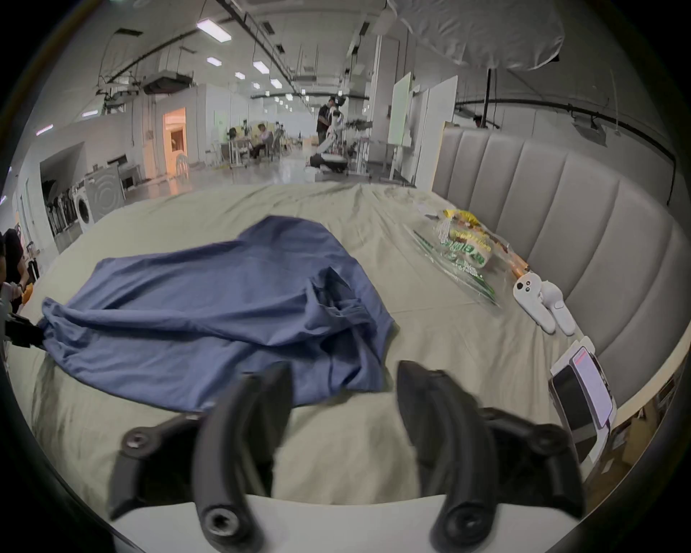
What's the camera's distance to pixel column 275, row 140? No need to be exact.
Looks like 5.1 metres.
How far back from the lens is pixel column 383, row 183? No need to be exact.
I'd estimate 3.3 metres.
At what distance from the camera does pixel column 304, row 126 appear? No need to be exact.
About 5.3 metres.
How far is pixel column 260, row 171 beyond pixel column 393, row 424 as seen from the camera? No need to be exact.
Pixel column 260, row 171 is 3.6 metres farther back.
Find the depth of pixel column 462, row 382. No need to be exact.
I'd say 0.2 metres.
Distance of pixel column 481, row 367 from the lens? No need to be exact.
0.2 metres from the camera.
